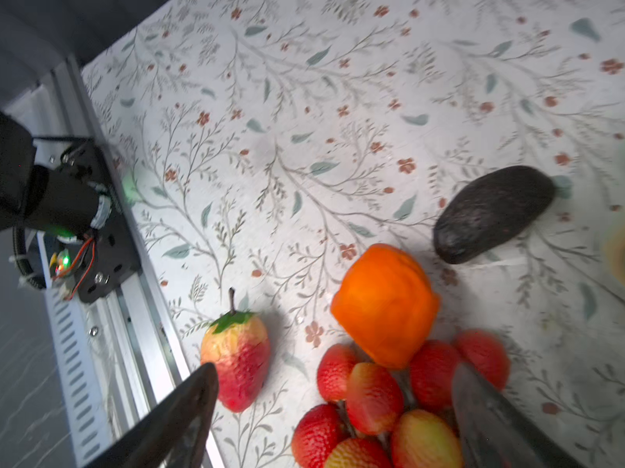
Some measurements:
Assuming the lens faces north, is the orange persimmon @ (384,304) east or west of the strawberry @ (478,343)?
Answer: west
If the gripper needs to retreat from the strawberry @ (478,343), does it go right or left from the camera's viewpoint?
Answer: left
